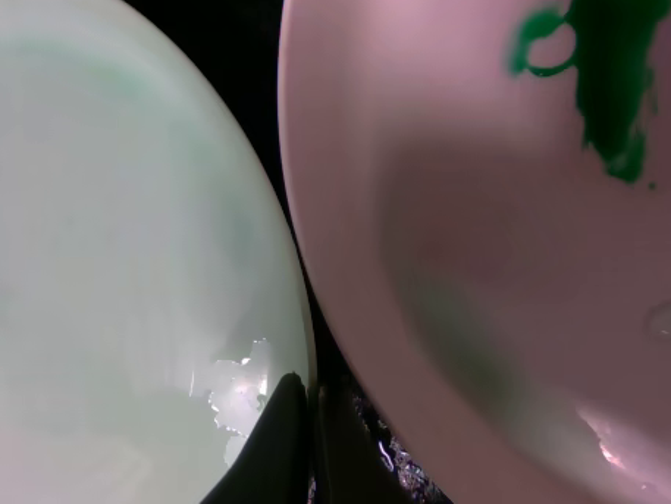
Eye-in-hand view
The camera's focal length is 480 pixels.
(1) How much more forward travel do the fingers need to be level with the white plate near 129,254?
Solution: ~2.5 cm
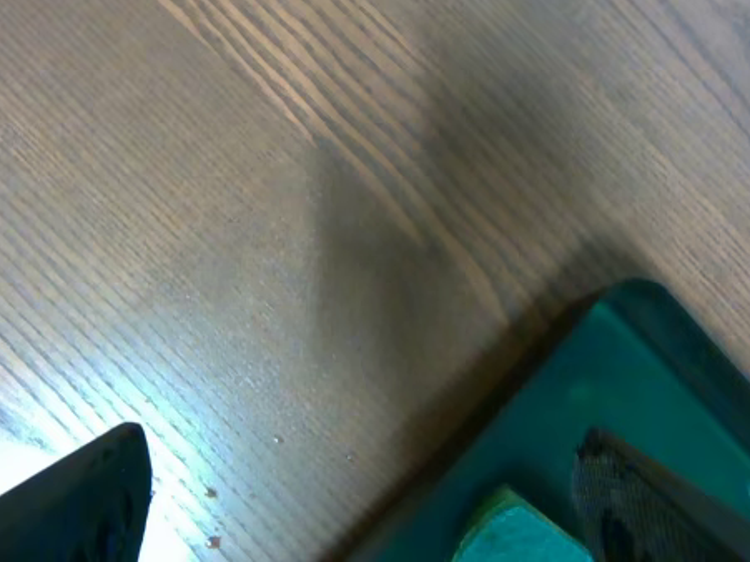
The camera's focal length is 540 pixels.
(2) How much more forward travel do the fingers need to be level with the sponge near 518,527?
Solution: ~9.0 cm
